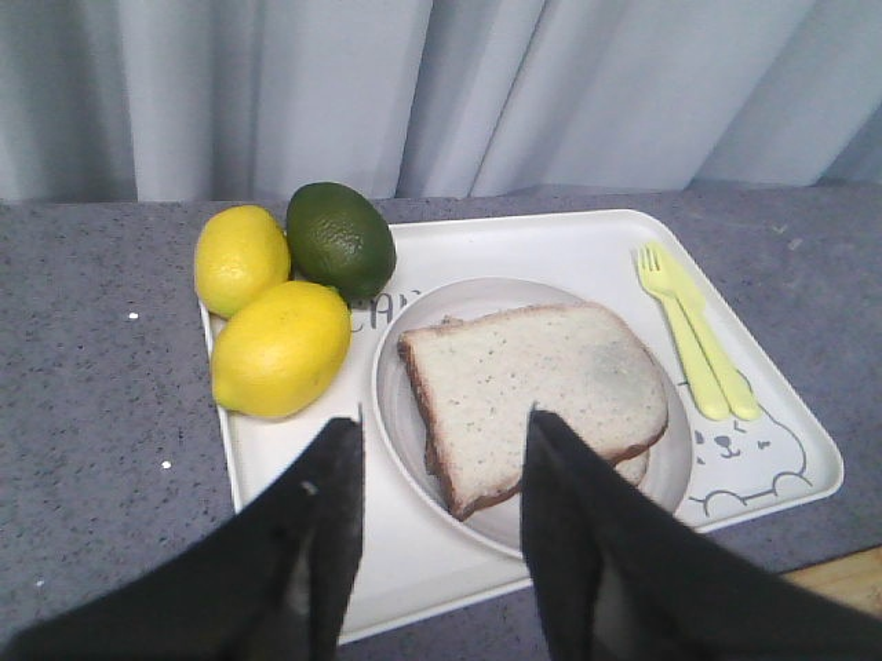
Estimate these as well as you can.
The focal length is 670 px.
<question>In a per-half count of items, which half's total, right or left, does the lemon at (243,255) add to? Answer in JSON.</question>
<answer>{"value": "left"}</answer>
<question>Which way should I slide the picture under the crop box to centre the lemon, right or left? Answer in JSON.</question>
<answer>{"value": "right"}</answer>
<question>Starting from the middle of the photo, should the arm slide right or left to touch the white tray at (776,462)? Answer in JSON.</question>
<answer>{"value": "right"}</answer>
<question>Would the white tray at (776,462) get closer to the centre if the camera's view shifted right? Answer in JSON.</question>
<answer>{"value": "yes"}</answer>
